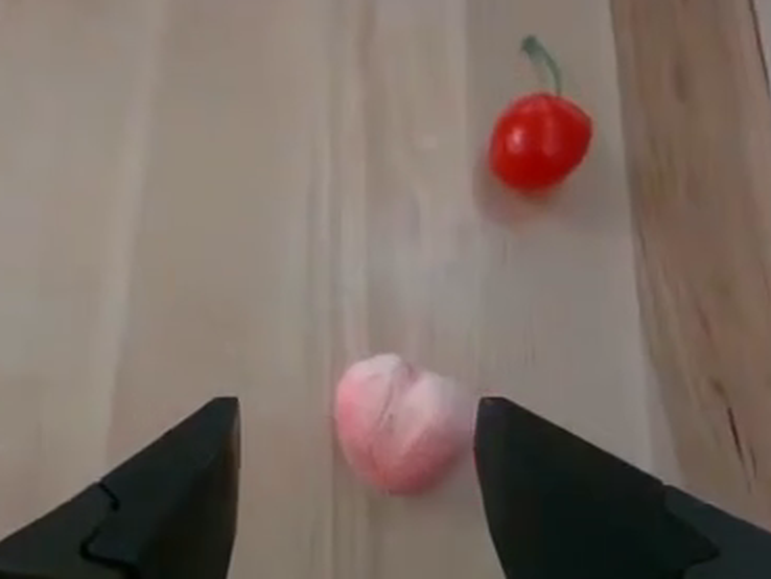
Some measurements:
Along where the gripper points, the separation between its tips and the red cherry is 7.9 centimeters.
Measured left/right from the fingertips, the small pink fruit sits 0.9 centimeters right.
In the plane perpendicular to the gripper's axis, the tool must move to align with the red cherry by 4.7 centimeters right and 3.9 centimeters up.
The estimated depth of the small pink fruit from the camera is 14.3 centimeters.
